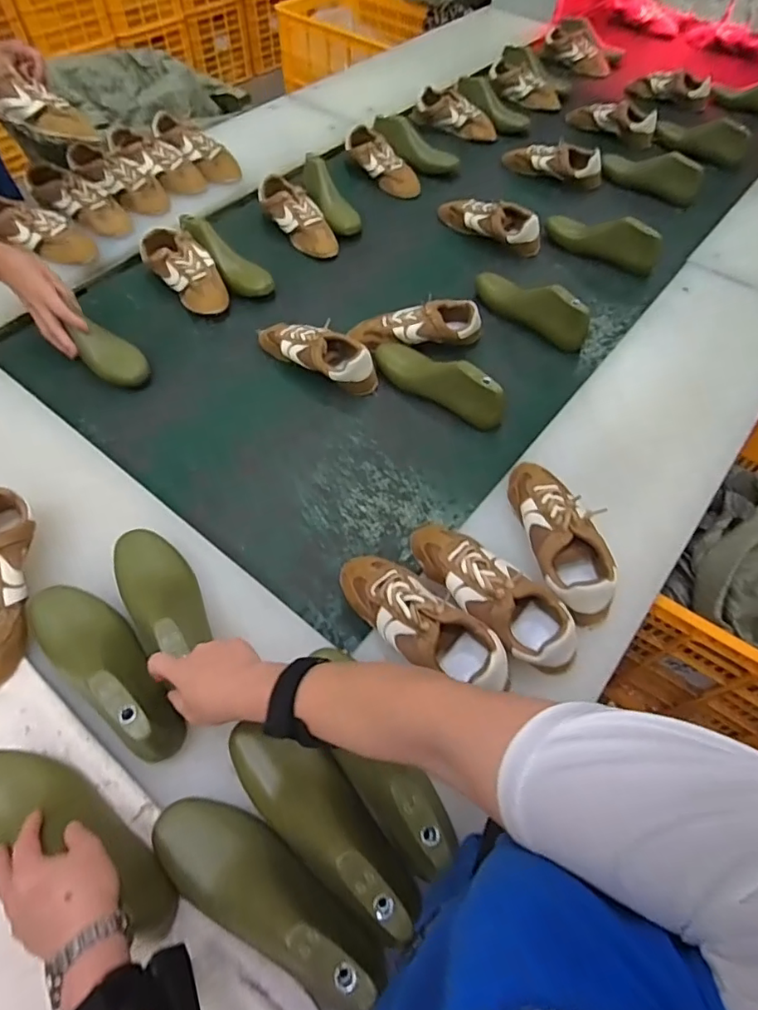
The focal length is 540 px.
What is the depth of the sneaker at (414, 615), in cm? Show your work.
Edge pixels: (342, 568), (509, 688)
Actual span parallel to the image plane ≈ 23.2 cm
Span in the image = √((509 - 342)² + (688 - 568)²) = 206 px
Distance = focal length · actual span / span in the image = 540 · 23.2 / 206 = 60.8 cm
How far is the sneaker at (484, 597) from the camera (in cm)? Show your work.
Edge pixels: (419, 527), (569, 665)
Actual span parallel to the image plane ≈ 23.9 cm
Span in the image = √((569 - 419)² + (665 - 527)²) = 204 px
Distance = focal length · actual span / span in the image = 540 · 23.9 / 204 = 63.3 cm
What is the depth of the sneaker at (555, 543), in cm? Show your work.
Edge pixels: (523, 463), (602, 620)
Actual span parallel to the image plane ≈ 21.9 cm
Span in the image = √((602 - 523)² + (620 - 463)²) = 176 px
Distance = focal length · actual span / span in the image = 540 · 21.9 / 176 = 67.2 cm
